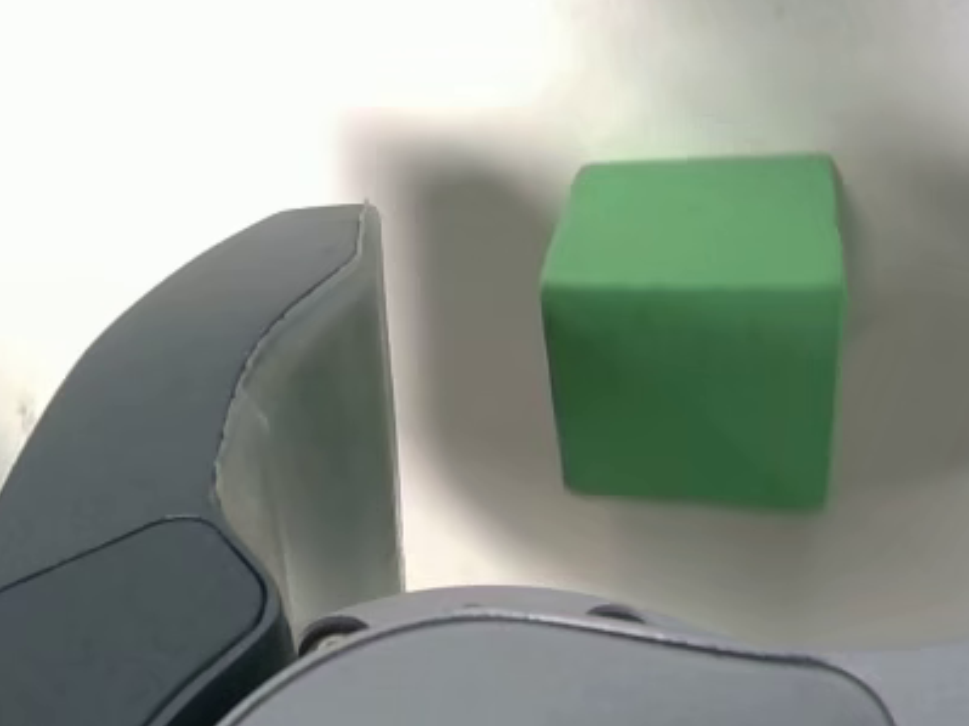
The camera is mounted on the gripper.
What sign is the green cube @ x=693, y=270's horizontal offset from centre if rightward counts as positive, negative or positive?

positive

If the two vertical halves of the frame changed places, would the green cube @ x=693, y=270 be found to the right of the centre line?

no

